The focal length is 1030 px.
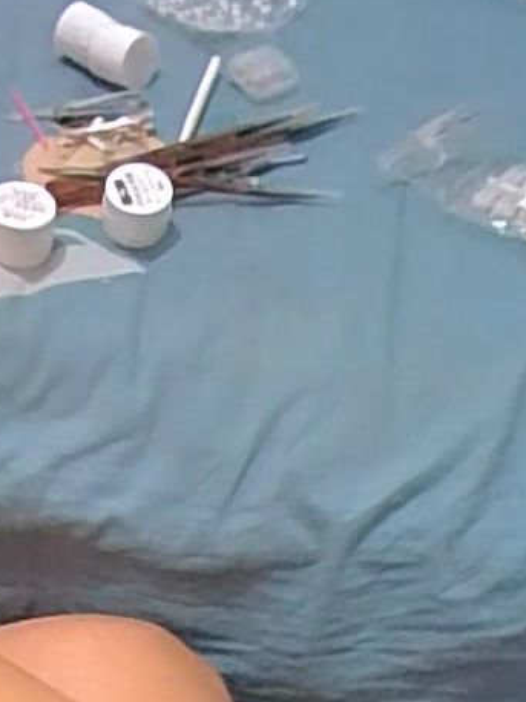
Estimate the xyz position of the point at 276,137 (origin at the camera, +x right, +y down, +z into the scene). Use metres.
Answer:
(0.007, -0.120, 0.579)

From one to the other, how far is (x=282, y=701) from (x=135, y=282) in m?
0.210

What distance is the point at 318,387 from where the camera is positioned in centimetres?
48.5

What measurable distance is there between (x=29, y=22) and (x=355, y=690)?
446 mm

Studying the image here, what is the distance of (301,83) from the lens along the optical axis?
0.616 m

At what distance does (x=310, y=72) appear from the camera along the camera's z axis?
25.00 inches

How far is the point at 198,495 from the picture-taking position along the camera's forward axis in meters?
0.462

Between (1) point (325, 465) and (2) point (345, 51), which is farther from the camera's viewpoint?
(2) point (345, 51)

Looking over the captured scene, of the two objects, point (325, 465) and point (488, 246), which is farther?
point (488, 246)

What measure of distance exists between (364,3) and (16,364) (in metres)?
0.381

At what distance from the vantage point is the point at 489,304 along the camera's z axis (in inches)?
19.99

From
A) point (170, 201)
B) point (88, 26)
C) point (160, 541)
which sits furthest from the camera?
point (88, 26)

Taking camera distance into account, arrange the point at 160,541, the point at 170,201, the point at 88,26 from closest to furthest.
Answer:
1. the point at 160,541
2. the point at 170,201
3. the point at 88,26

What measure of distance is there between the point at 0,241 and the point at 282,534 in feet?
0.642

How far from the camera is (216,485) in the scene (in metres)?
0.464

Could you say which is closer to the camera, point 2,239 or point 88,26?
point 2,239

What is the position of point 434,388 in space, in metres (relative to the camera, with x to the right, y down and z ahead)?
(0.079, 0.017, 0.488)

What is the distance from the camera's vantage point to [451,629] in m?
0.462

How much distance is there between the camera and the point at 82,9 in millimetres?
623

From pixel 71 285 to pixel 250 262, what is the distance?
0.300ft

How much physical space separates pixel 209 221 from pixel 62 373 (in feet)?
0.397

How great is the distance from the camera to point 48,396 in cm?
47.1

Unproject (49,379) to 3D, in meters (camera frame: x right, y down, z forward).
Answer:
(-0.099, 0.013, 0.473)
